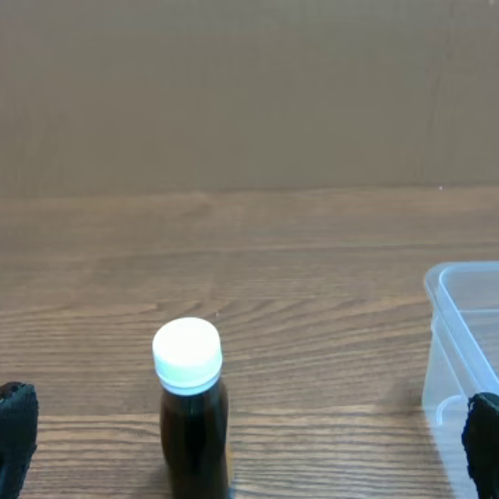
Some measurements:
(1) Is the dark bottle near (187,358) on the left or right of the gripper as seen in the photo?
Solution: left
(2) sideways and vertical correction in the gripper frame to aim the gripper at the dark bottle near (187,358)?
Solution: left: 0.025 m / down: 0.050 m
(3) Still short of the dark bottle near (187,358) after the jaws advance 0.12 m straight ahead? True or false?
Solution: false
